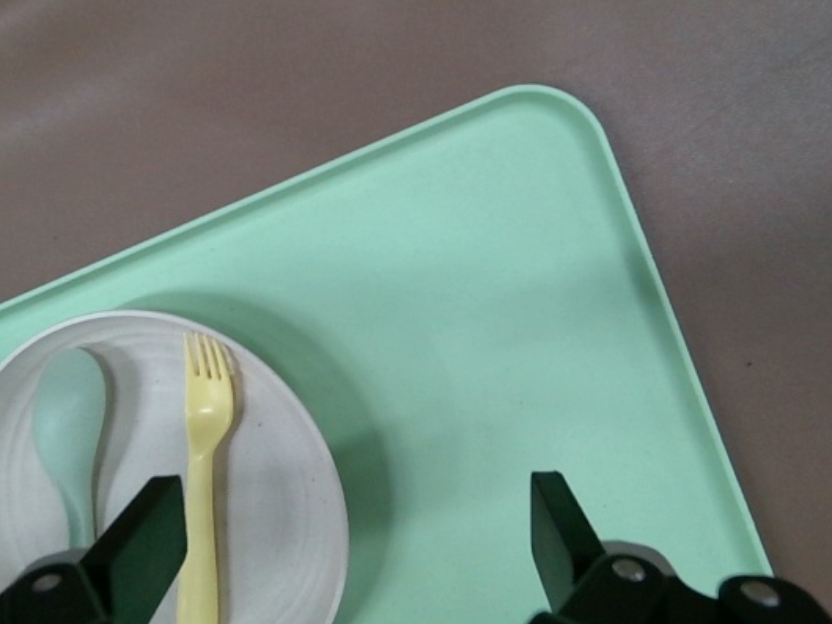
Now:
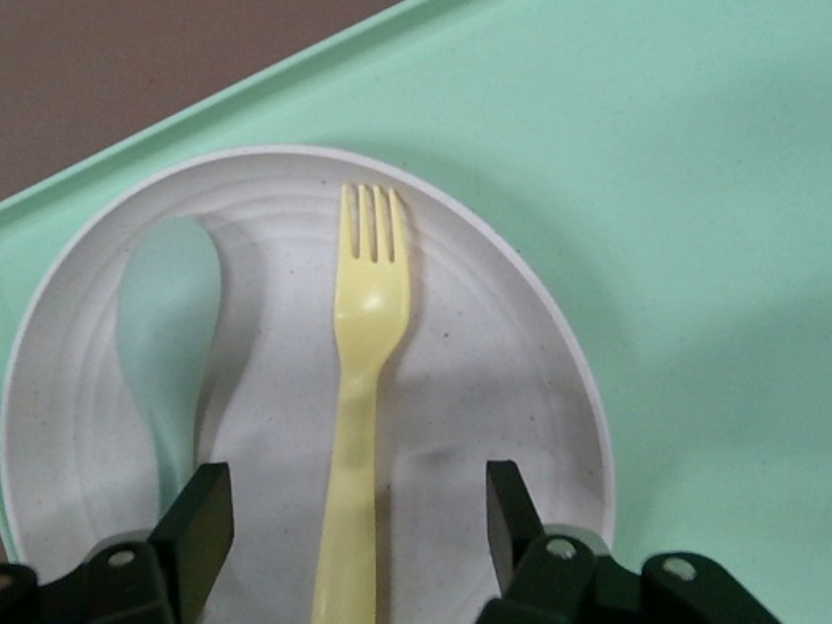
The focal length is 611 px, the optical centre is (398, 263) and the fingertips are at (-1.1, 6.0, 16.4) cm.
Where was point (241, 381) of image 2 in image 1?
[125, 454]
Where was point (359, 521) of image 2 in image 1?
[204, 548]
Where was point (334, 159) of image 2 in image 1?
[175, 322]
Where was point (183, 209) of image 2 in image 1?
[80, 340]
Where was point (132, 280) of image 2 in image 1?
[43, 393]
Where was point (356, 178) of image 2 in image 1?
[192, 329]
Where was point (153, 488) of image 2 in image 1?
[65, 529]
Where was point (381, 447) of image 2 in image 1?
[217, 499]
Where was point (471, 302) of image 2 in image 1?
[273, 405]
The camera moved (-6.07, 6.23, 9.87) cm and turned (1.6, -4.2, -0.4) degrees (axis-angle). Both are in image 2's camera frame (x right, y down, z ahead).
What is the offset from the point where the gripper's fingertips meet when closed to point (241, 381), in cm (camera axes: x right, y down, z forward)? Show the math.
Match in image 1: (125, 454)
Lens distortion: small
Without the rotation = (125, 454) rotated by (-1.6, 4.2, 0.4) degrees = (174, 465)
Parallax in y = 465 - 381 = 84 px
Pixels from centre = 465 - 263 = 202 px
Depth = (focal length · move down - pixels from centre · move ahead) / parallax = (611 · 6.23 - 202 · 9.87) / 84 = (3806.53 - 1993.74) / 84 = 1812.79 / 84 = 21.6 cm
Right of the camera = (x - centre x) · depth / focal length = (241 - 398) · 21.6 / 611 = -5.6 cm
Down from the camera = (y - centre y) · depth / focal length = (381 - 263) · 21.6 / 611 = 4.2 cm
From the fingertips = (right, down, depth) - fingertips = (-5.6, 4.2, 21.6) - (-1.1, 6.0, 16.4) = (-4.5, -1.8, 5.2) cm
Between the fingers? no
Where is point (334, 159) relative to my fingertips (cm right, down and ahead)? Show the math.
Match in image 1: (175, 322)
Lens distortion: small
Without the rotation = (175, 322) rotated by (-1.6, 4.2, 0.4) degrees = (223, 336)
Parallax in y = 336 - 159 = 177 px
Pixels from centre = 336 - 263 = 73 px
Depth = (focal length · move down - pixels from centre · move ahead) / parallax = (611 · 6.23 - 73 · 9.87) / 177 = (3806.53 - 720.51) / 177 = 3086.02 / 177 = 17.4 cm
Right of the camera = (x - centre x) · depth / focal length = (334 - 398) · 17.4 / 611 = -1.8 cm
Down from the camera = (y - centre y) · depth / focal length = (159 - 263) · 17.4 / 611 = -3.0 cm
From the fingertips = (right, down, depth) - fingertips = (-1.8, -3.0, 17.4) - (-1.1, 6.0, 16.4) = (-0.7, -9.0, 1.0) cm
Between the fingers? no
